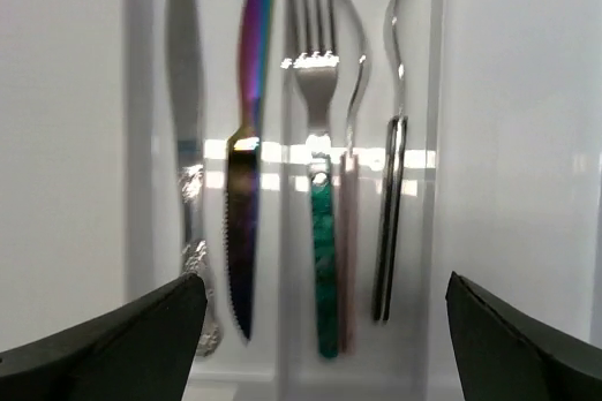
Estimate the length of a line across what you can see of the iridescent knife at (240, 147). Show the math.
Actual size ~ 1.8 cm
Opposite edges: (229, 147), (258, 149)
Apparent size = sqrt((258 - 229)**2 + (149 - 147)**2) = 29 px
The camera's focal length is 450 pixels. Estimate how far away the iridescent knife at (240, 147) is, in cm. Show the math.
Distance from the camera = focal length * actual size / apparent size = 450 * 1.8 / 29 = 27.9 cm
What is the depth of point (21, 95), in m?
0.266
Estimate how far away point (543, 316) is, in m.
0.272
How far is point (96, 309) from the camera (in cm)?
27.6
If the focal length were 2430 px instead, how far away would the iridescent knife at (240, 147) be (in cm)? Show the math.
Distance from the camera = focal length * actual size / apparent size = 2430 * 1.8 / 29 = 150.8 cm
